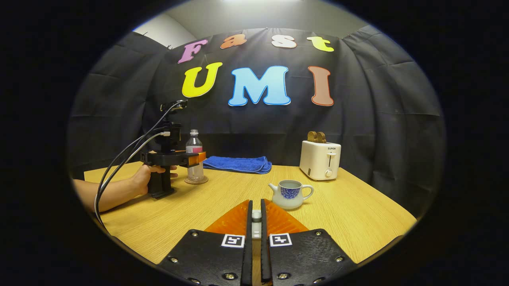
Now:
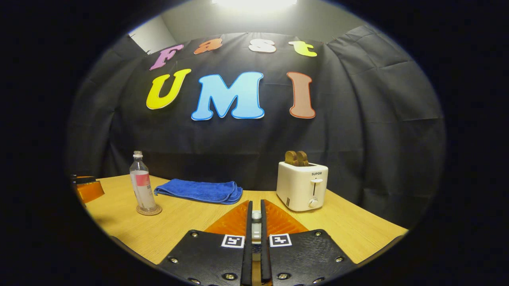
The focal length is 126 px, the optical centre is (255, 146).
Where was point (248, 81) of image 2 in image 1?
[275, 74]
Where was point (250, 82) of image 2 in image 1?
[278, 74]
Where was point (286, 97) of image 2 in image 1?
[308, 87]
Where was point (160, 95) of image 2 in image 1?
[196, 85]
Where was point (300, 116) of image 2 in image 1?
[321, 104]
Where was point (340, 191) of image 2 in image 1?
[353, 170]
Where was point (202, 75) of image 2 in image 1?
[233, 68]
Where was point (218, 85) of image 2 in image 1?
[250, 77]
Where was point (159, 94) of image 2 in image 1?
[194, 84]
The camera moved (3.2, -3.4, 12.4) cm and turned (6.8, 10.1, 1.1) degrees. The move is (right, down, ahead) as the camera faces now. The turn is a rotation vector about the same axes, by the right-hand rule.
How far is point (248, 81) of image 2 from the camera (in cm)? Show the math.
Same point in image 1: (275, 74)
Lens distortion: too large to triangulate
Depth by eye: about 56.6 cm
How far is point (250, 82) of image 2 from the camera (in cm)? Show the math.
Same point in image 1: (278, 74)
Lens distortion: too large to triangulate
Depth by eye: about 56.7 cm
